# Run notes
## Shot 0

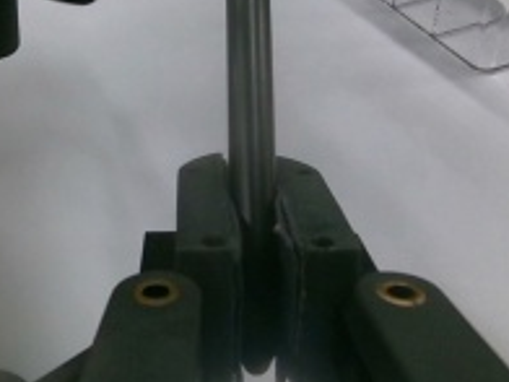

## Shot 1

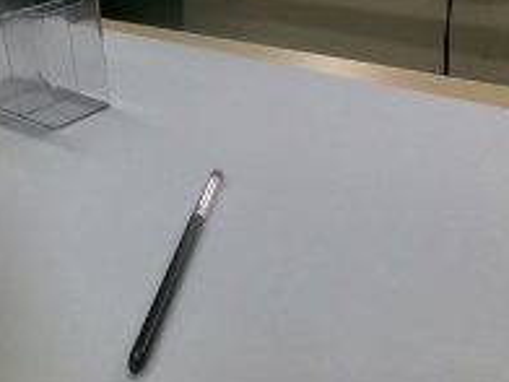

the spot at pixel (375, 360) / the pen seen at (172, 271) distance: 9.5 centimeters.
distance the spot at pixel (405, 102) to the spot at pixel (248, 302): 25.1 centimeters.
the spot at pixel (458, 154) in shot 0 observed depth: 26.3 centimeters.
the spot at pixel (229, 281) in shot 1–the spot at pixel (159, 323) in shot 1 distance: 4.1 centimeters.
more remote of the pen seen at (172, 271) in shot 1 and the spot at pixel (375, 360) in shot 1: The pen seen at (172, 271) in shot 1.
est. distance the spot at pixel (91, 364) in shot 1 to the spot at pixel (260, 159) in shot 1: 18.2 centimeters.
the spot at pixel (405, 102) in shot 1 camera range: 44.0 centimeters.
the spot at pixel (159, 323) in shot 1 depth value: 23.6 centimeters.
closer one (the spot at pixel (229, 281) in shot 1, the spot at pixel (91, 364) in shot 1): The spot at pixel (91, 364) in shot 1.
